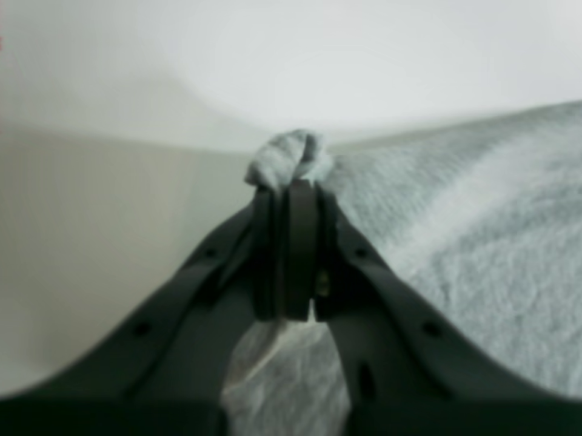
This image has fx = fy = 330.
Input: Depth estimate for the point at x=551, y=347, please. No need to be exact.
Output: 207 millimeters.
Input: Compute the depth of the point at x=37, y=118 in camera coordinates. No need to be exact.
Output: 162 millimeters.
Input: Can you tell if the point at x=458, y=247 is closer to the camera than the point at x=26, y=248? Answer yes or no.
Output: No.
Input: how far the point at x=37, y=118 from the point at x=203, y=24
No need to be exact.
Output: 98 millimeters.
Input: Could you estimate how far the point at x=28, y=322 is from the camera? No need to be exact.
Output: 159 millimeters.
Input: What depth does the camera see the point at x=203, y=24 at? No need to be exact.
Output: 182 millimeters.
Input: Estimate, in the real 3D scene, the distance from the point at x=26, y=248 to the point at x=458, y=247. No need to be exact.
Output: 231 millimeters.
